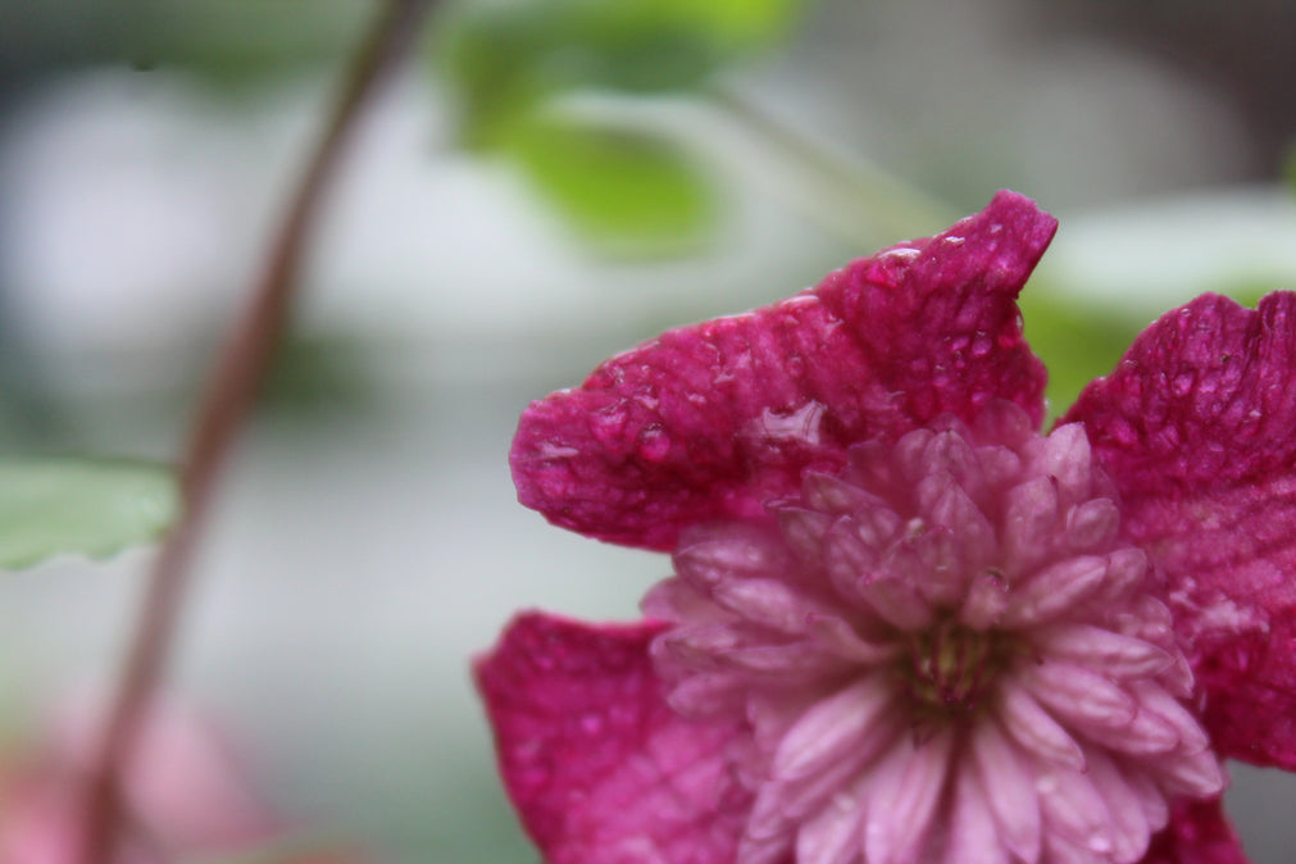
Prompt: i need the depth for the pink sepal at (787, 386)
Use inches.
Response: 4.4 inches

Prompt: Work out how long the pink sepal at (787, 386) is. Use inches.
Response: 1.1 inches

